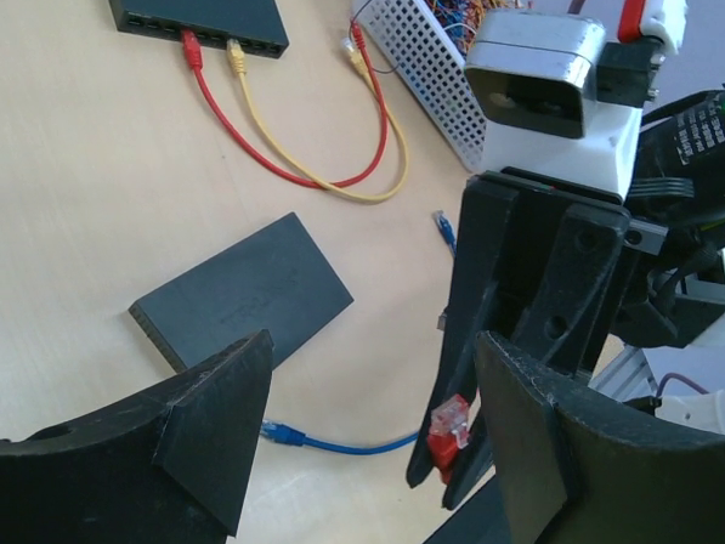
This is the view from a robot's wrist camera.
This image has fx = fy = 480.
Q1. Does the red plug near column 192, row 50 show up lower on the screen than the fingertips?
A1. no

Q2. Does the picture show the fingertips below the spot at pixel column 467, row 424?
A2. no

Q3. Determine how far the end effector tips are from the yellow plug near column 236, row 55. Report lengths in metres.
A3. roughly 0.403 m

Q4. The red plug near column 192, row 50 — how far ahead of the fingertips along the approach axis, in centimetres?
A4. roughly 34.4 cm

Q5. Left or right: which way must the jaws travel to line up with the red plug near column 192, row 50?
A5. left

